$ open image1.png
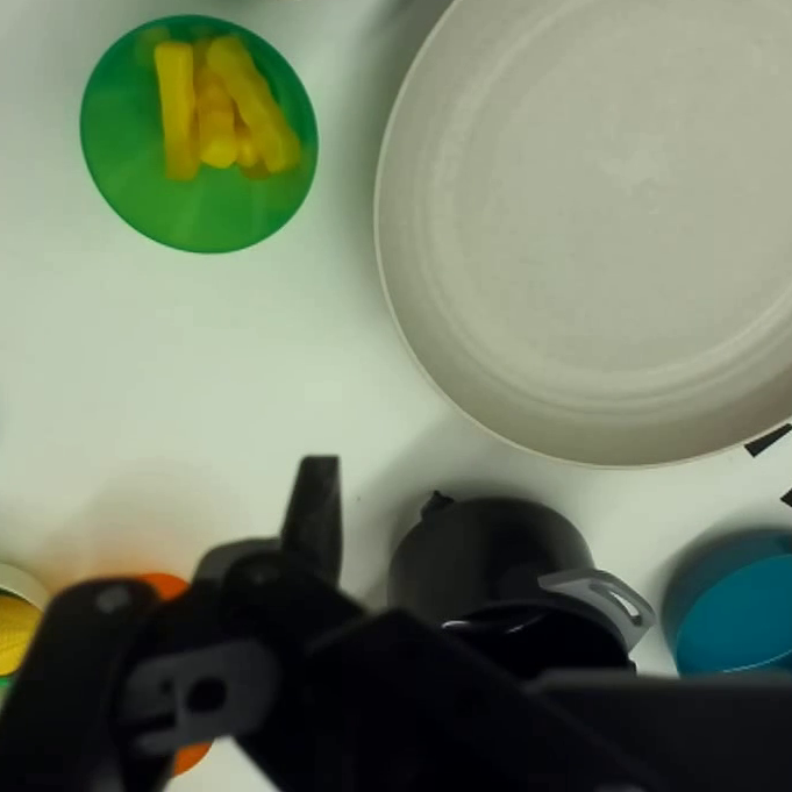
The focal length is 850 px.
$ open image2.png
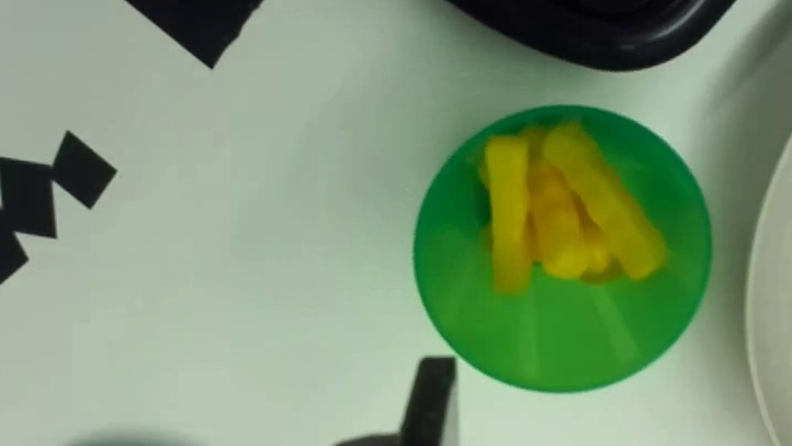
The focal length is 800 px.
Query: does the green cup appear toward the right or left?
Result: right
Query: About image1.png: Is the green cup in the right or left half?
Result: left
